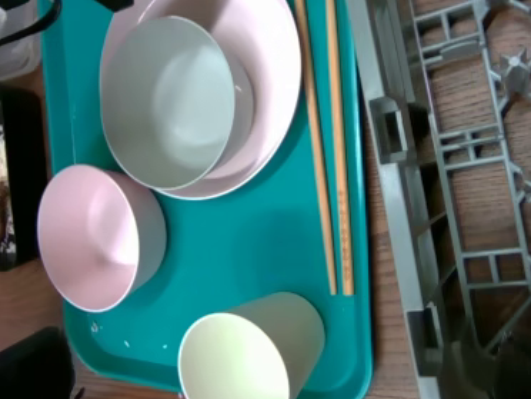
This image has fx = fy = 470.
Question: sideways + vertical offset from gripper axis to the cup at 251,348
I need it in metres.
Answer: It's 0.019 m left and 0.136 m down in the gripper's frame.

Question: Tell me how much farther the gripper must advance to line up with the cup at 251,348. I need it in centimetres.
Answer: 14.2 cm forward.

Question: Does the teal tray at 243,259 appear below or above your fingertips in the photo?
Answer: The teal tray at 243,259 appears above the fingertips in the photo.

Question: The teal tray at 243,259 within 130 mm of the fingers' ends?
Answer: No

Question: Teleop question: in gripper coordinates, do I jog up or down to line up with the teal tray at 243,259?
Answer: You'd move down.

